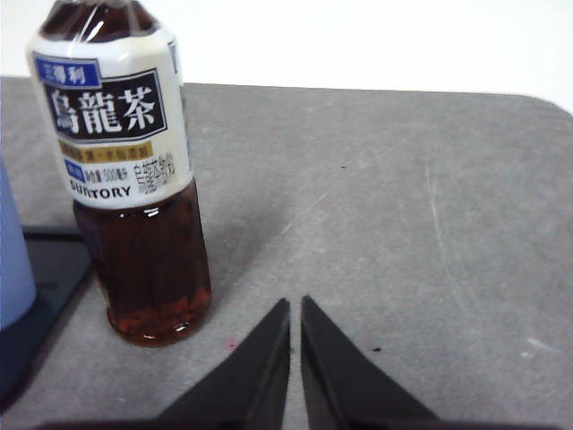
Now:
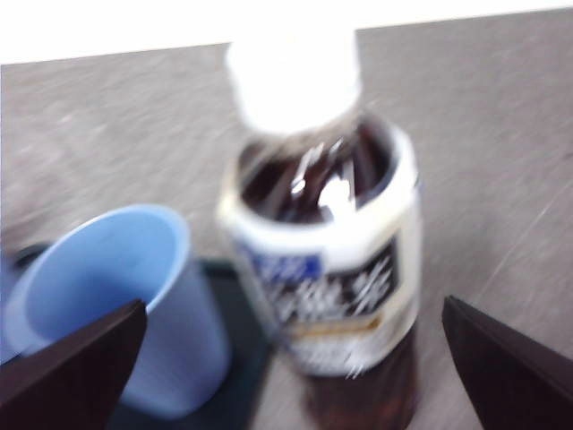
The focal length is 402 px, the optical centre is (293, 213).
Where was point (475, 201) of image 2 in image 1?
[276, 190]
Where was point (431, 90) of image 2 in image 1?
[254, 126]
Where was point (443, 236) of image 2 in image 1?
[249, 210]
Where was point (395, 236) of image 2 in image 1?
[154, 72]
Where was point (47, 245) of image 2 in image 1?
out of view
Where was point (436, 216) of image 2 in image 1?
[246, 198]
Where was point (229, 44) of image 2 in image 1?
hidden
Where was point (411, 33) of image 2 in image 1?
[244, 91]
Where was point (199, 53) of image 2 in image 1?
hidden
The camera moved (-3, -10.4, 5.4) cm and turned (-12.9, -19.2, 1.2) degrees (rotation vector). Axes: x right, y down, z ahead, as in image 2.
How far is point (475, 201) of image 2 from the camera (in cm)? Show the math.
In image 1: (276, 190)
Lens distortion: small
With the camera's turn undone = (276, 190) rotated by (12.9, 19.2, -1.2) degrees = (415, 91)
Parallax in y = 91 − 201 = -110 px
Pixels from centre = 91 − 213 = -122 px
Depth = (focal length × move down − pixels from centre × move ahead) ÷ parallax = (402 × (-10.4) − (-122) × 5.4) ÷ (-110) = (-4180.8 − (-658.8)) ÷ (-110) = -3522 ÷ (-110) = 32.0 cm
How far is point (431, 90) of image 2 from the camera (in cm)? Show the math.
In image 1: (254, 126)
Lens distortion: small
With the camera's turn undone = (254, 126) rotated by (12.9, 19.2, -1.2) degrees = (391, 20)
Parallax in y = 20 − 90 = -70 px
Pixels from centre = 20 − 213 = -193 px
Depth = (focal length × move down − pixels from centre × move ahead) ÷ parallax = (402 × (-10.4) − (-193) × 5.4) ÷ (-70) = (-4180.8 − (-1042.2)) ÷ (-70) = -3138.6 ÷ (-70) = 44.8 cm
